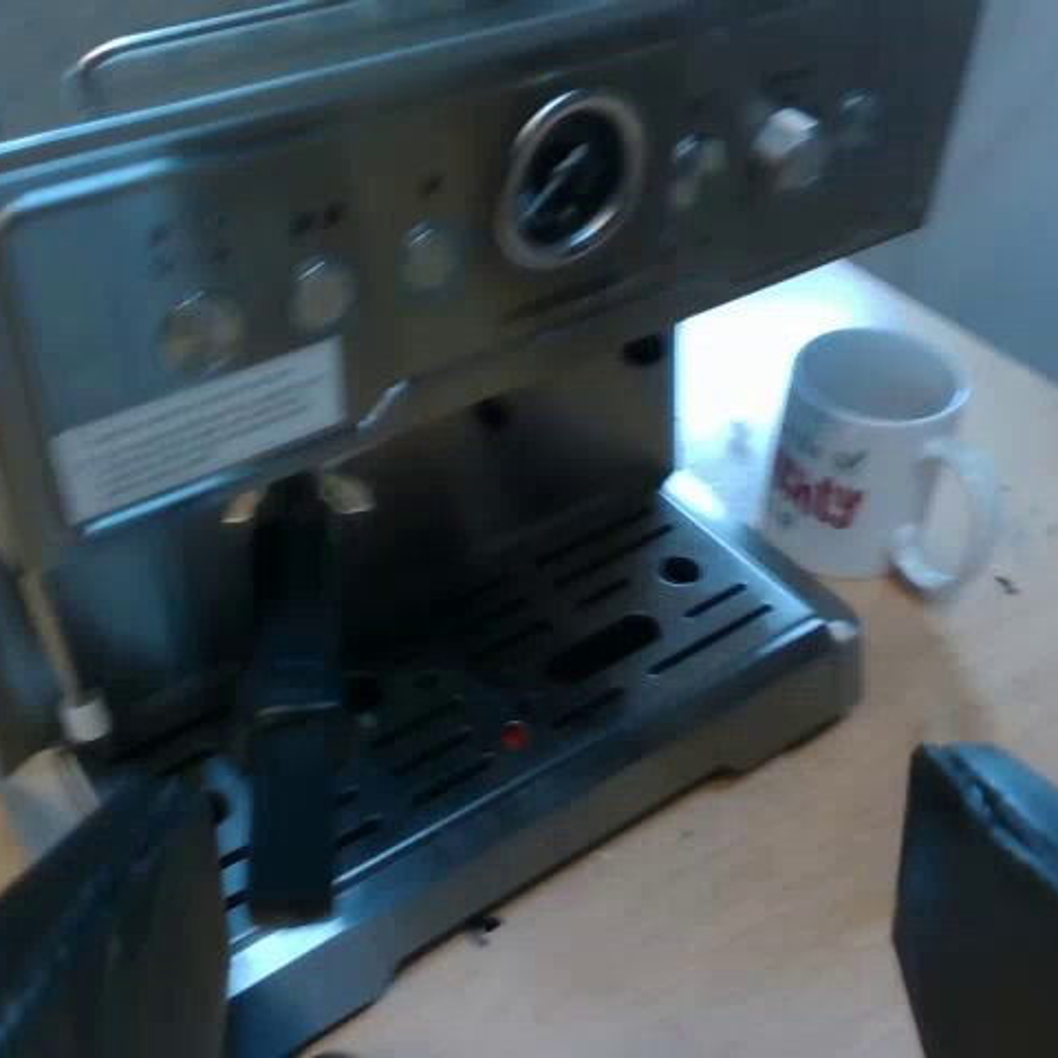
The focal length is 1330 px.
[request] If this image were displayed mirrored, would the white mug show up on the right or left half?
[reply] left
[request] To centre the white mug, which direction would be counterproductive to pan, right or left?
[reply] left
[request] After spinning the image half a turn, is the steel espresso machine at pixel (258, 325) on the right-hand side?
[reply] yes
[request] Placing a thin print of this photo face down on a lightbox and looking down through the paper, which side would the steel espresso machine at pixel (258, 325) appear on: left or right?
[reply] right
